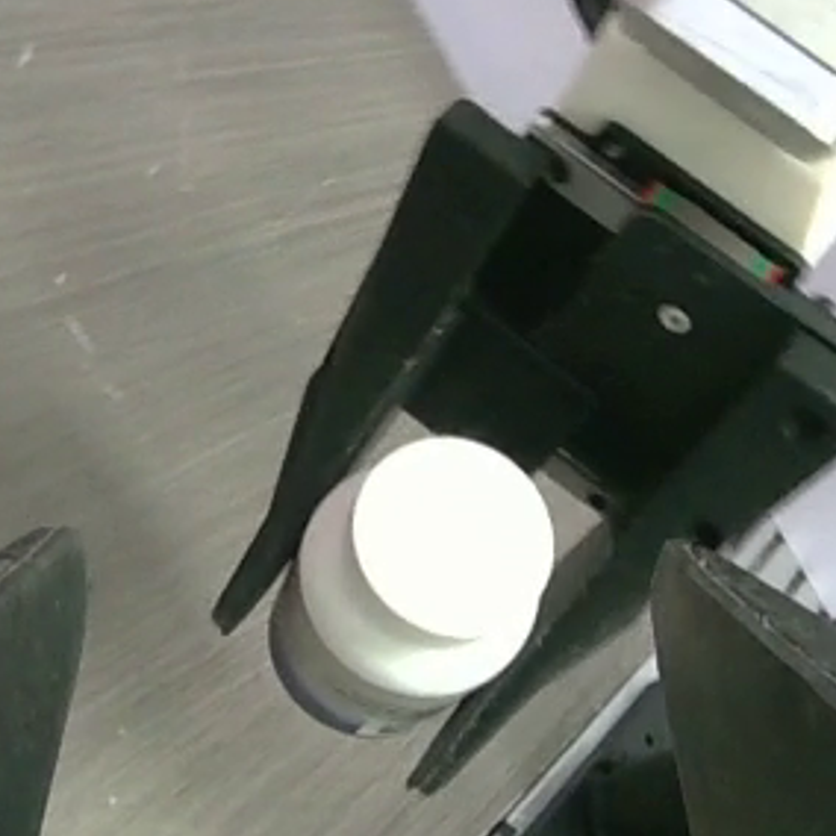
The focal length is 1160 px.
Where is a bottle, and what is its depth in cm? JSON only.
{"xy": [413, 587], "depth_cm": 20.8}
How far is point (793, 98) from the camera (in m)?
0.176
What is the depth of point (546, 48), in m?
0.767
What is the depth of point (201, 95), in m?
0.571
